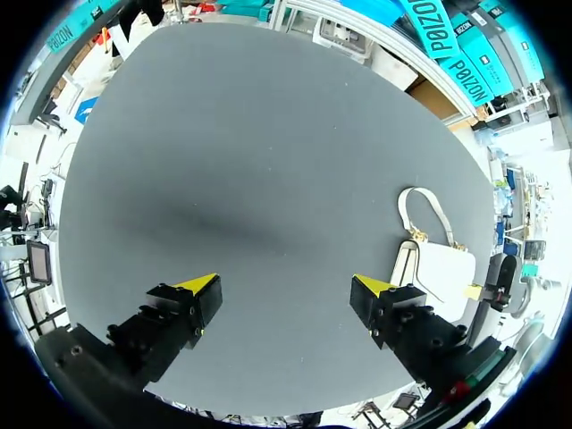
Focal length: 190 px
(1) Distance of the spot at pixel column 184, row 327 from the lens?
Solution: 6.1 centimetres
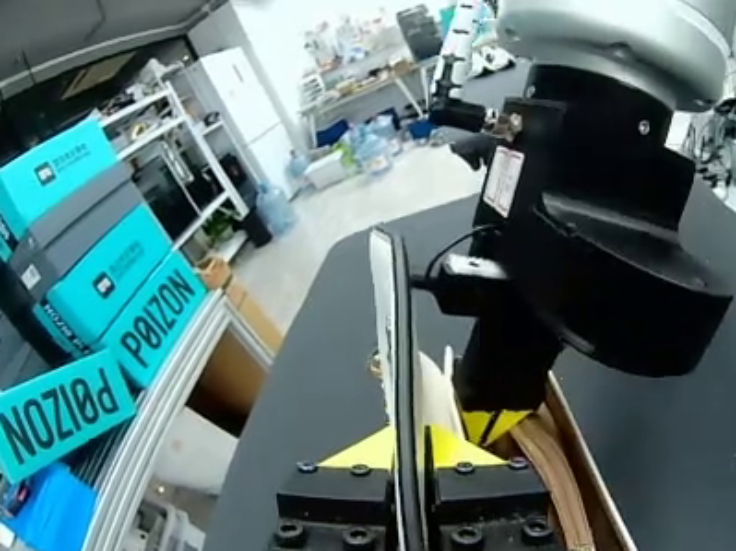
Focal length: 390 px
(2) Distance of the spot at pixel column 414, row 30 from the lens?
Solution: 400.5 centimetres
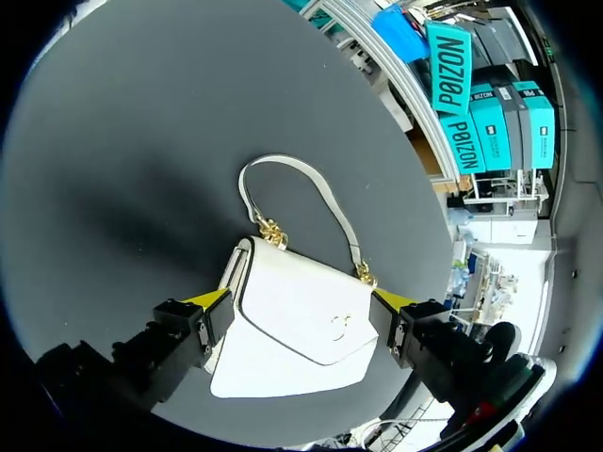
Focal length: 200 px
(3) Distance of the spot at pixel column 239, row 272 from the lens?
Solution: 13.9 centimetres
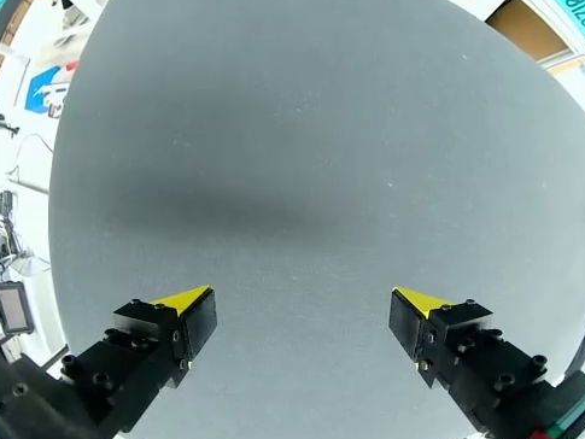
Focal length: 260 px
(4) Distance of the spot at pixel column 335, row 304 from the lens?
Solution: 21.2 centimetres
